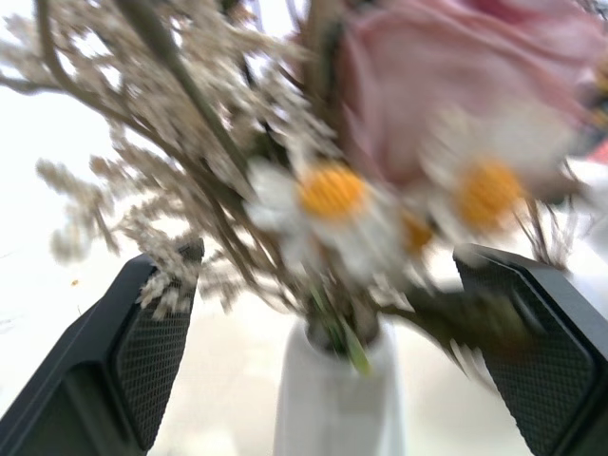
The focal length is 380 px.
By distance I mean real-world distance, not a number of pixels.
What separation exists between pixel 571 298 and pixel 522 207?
1.9cm

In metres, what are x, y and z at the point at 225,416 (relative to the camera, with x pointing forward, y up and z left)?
(0.267, -0.134, 0.055)

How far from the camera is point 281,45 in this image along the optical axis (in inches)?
2.98

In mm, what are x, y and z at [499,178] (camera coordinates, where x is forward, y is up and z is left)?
(68, 10, -36)

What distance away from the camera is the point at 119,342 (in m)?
0.06

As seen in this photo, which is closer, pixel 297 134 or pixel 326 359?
pixel 297 134

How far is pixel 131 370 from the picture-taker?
0.06 metres

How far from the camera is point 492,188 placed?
0.221 feet

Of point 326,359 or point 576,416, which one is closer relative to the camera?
point 576,416

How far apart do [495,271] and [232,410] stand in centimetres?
24.3

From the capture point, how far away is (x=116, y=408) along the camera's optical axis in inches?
2.48

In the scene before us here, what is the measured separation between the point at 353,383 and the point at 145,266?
0.09 metres

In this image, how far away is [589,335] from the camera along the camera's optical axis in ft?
0.20

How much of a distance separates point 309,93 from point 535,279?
0.06 metres

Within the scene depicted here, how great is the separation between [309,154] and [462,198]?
3.1cm

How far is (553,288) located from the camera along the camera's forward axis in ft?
0.23

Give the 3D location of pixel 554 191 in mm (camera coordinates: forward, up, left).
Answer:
(79, 8, -54)

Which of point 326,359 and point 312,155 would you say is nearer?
point 312,155

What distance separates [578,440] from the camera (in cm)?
6.4

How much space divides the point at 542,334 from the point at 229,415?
251 millimetres

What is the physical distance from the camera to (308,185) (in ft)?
0.24
